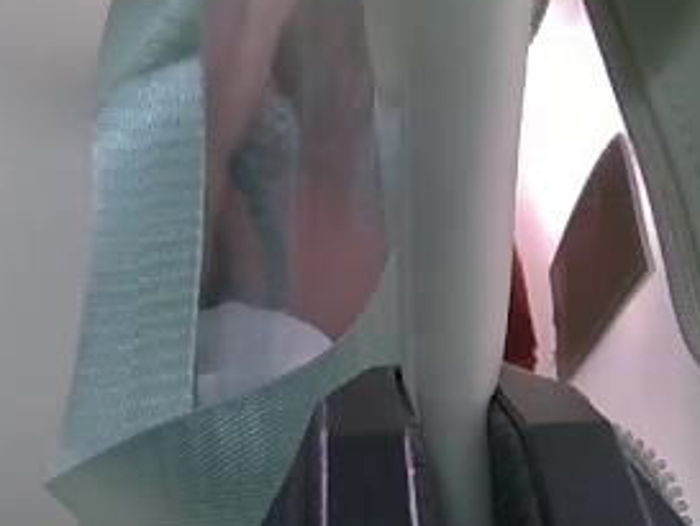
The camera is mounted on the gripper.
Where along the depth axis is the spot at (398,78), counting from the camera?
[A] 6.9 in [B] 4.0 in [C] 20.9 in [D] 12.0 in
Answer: B
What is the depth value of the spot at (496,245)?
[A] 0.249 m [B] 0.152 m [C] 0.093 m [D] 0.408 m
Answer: C
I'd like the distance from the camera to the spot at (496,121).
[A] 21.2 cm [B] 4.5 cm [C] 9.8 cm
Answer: C
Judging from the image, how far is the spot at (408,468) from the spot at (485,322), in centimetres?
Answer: 2.1 cm
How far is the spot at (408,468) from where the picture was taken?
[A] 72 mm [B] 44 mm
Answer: A
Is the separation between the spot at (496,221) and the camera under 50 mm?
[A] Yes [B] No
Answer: B
